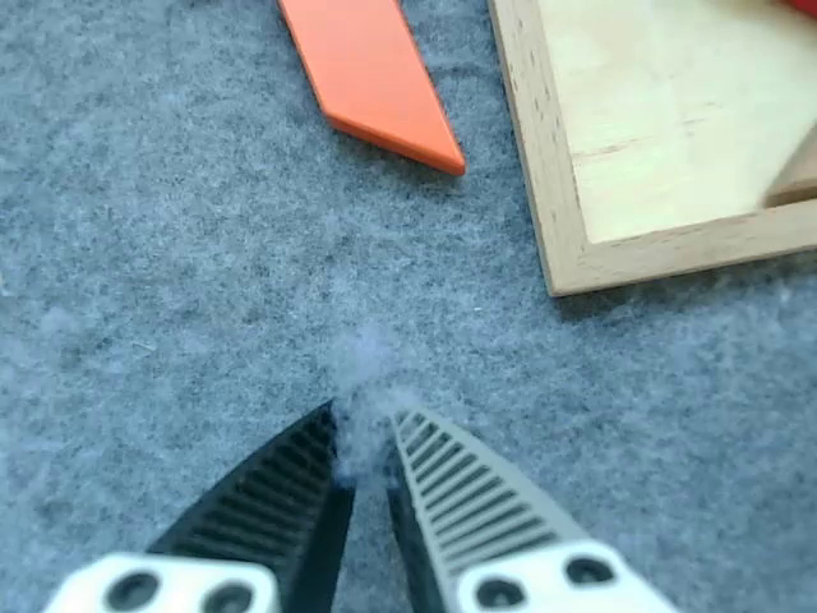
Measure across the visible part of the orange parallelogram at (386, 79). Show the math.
Real size: about 2.5 cm
Endpoints: (321, 108), (424, 64)
Apparent size = sqrt((424 - 321)^2 + (108 - 64)^2) = 112 px
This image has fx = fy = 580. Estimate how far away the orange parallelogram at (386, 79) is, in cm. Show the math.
Distance from the camera = focal length * real size / apparent size = 580 * 2.5 / 112 = 12.9 cm
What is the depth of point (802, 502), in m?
0.120
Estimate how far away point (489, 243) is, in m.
0.132
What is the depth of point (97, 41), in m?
0.146
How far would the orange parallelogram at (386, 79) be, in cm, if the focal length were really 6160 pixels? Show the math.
Distance from the camera = focal length * real size / apparent size = 6160 * 2.5 / 112 = 137.5 cm
